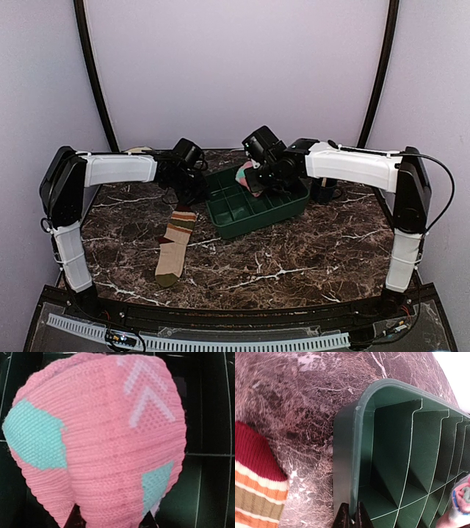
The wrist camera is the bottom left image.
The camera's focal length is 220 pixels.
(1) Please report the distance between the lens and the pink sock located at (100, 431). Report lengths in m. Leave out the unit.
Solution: 0.065
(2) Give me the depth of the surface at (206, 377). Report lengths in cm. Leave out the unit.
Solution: 21.8
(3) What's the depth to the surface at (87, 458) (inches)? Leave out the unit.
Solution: 2.6
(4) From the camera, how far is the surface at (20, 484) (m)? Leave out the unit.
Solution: 0.214
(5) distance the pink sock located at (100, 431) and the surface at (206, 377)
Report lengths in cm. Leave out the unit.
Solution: 19.4
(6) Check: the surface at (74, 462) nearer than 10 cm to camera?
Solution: Yes.
